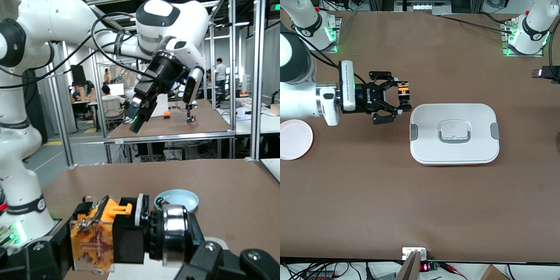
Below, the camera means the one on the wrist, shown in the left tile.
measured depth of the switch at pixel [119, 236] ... 4.8 inches
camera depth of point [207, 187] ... 41.7 inches
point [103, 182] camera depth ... 48.2 inches
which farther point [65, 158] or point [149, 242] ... point [65, 158]
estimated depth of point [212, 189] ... 40.5 inches
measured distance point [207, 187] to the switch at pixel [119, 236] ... 39.7 inches
